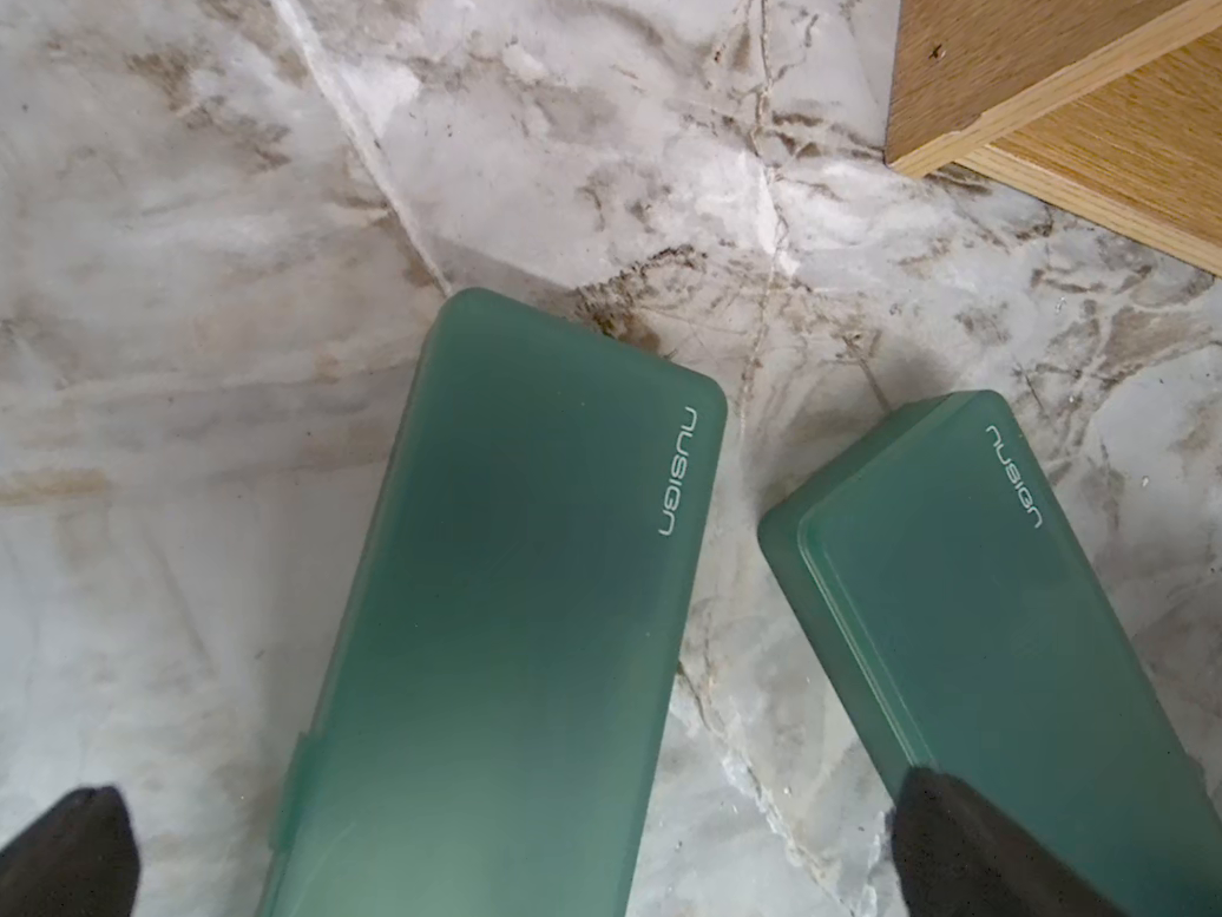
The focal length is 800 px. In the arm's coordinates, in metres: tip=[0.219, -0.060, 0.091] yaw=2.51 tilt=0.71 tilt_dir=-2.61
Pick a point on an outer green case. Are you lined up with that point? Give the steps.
Outer green case: pixel (470, 783)
Where the gripper would land if lowered vertically: (418, 712)
Offset right in the image: about 0.010 m
Offset up in the image: about -0.012 m
Image right, in the arm's axes = (cos(yaw), sin(yaw)) = (cos(2.51), sin(2.51)) = (-0.807, 0.590)
Image up, in the arm's axes = (-sin(yaw), cos(yaw)) = (-0.590, -0.807)
Move = offset right * image right + offset up * image up = 0.010 * (-0.807, 0.590) + (-0.012) * (-0.590, -0.807) = (-0.001, 0.016) m
New position = tip + move = (0.219, -0.060) + (-0.001, 0.016) = (0.218, -0.044) m
Distance to move = sqrt((-0.001)^2 + 0.016^2) = 0.016 m
Lined up (within 0.02 m)? 0.016 < 0.02, so yes
